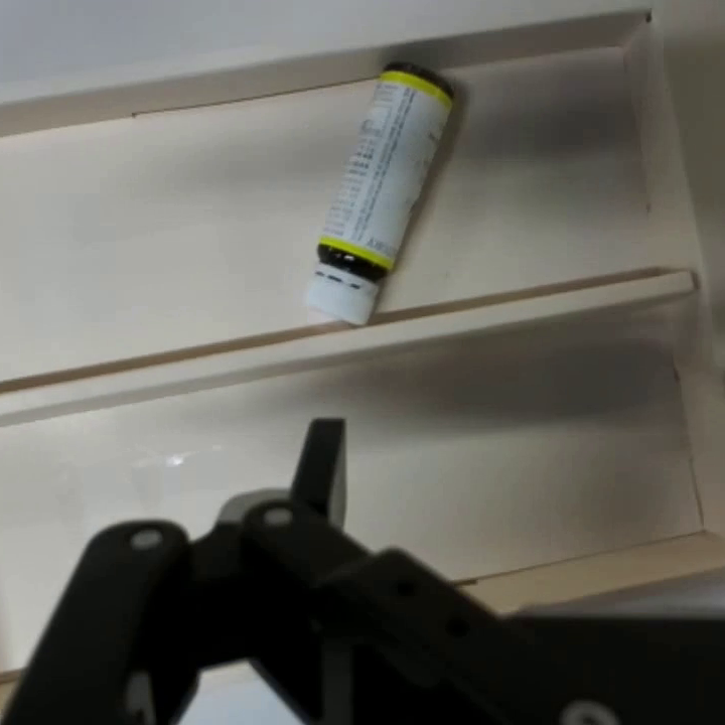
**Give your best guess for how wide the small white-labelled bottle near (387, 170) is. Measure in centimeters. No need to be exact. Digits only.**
3

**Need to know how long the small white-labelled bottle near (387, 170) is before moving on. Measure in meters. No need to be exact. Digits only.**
0.08

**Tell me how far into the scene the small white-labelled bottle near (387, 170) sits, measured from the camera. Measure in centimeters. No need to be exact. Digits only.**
23

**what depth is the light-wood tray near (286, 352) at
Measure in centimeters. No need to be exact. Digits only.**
23

